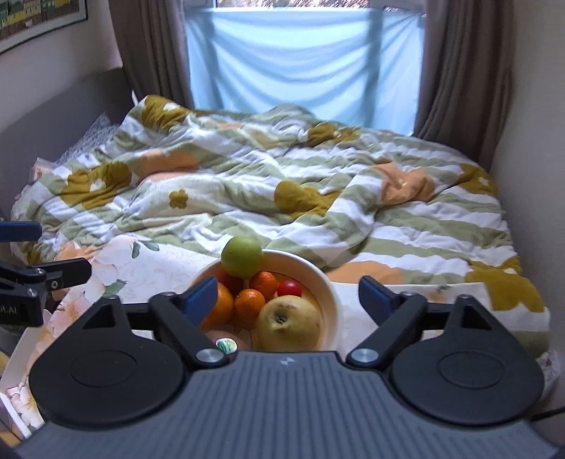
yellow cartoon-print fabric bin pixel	no yellow cartoon-print fabric bin in view
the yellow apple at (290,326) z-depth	24.0 centimetres
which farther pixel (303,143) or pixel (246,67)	pixel (246,67)
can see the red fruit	yes
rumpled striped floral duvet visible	yes
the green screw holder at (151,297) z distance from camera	no green screw holder in view
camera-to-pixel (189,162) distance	87.0 centimetres
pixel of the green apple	(241,257)
